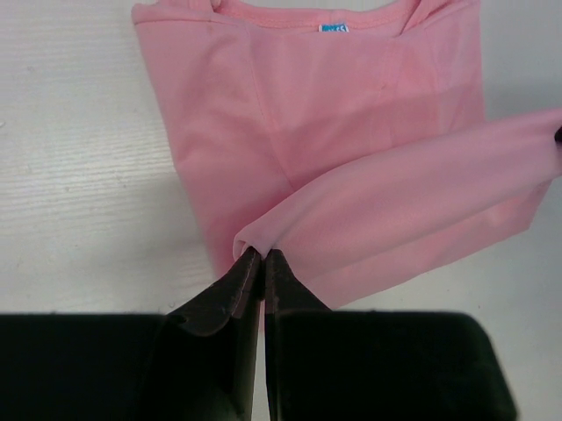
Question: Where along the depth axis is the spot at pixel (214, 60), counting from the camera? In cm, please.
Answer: 22.8

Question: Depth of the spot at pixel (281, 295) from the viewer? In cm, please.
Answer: 9.1

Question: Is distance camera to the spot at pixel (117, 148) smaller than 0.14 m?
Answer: Nope.

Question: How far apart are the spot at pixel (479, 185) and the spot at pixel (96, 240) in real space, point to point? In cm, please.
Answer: 23.9

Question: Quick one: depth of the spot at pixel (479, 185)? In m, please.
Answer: 0.202

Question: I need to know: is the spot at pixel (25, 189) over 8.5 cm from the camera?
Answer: Yep.

